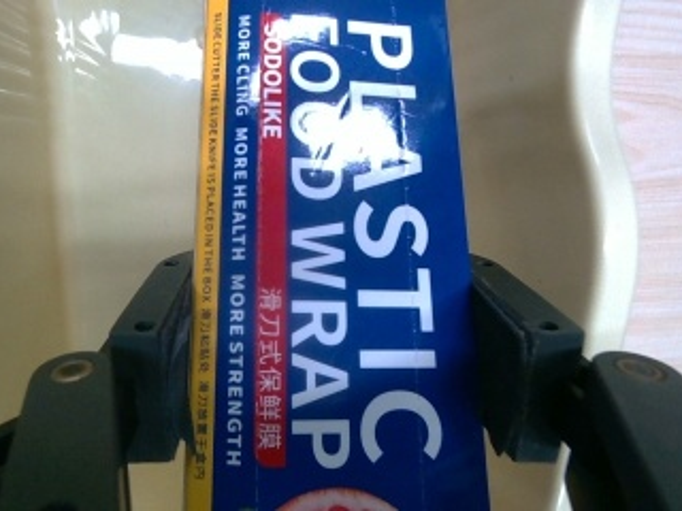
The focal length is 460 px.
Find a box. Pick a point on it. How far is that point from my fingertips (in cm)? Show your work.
Where the fingertips would meet: at (316, 286), depth: about 11.4 cm
Box: at (337, 426), depth: about 8.2 cm
Ahead = object depth - fingertip depth = 8.2 - 11.4 = -3.2 cm
Right of the fingertips: about 0.1 cm
Down from the fingertips: about 2.3 cm
Straight-line distance = sqrt(ahead^2 + right^2 + down^2) = sqrt((-3.2)^2 + 0.1^2 + 2.3^2) = 3.9 cm
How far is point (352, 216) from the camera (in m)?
0.090
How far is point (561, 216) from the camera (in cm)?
10.2
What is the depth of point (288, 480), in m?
0.081
